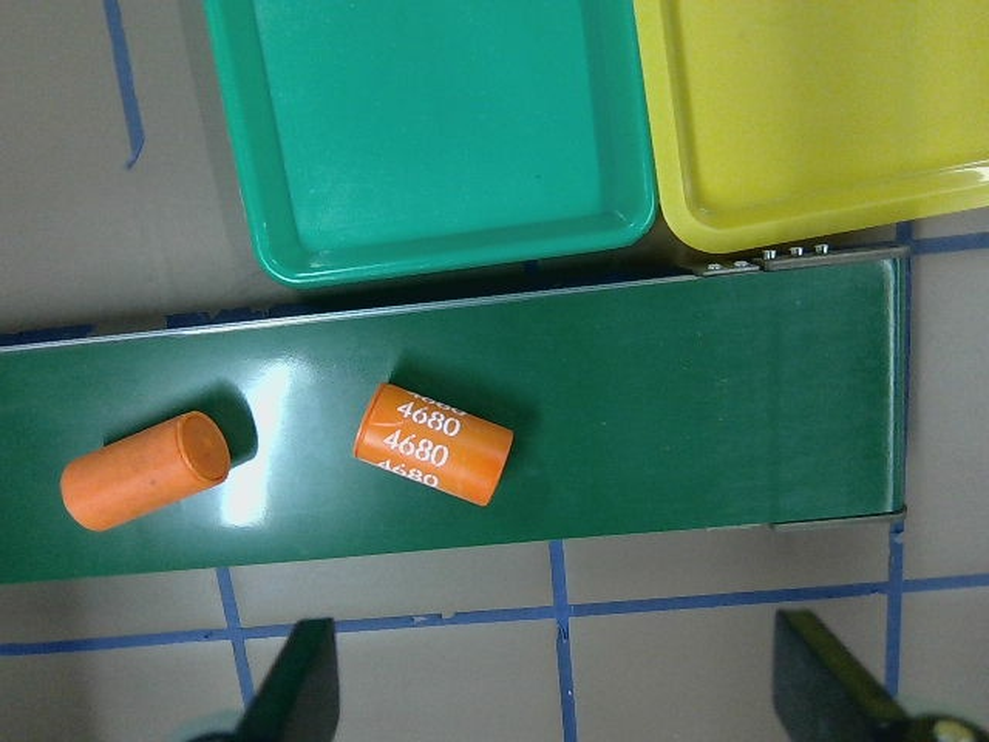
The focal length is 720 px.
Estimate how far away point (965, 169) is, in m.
0.438
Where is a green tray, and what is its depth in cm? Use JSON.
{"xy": [427, 135], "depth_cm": 45.0}
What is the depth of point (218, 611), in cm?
53.7
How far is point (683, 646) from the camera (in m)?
0.528
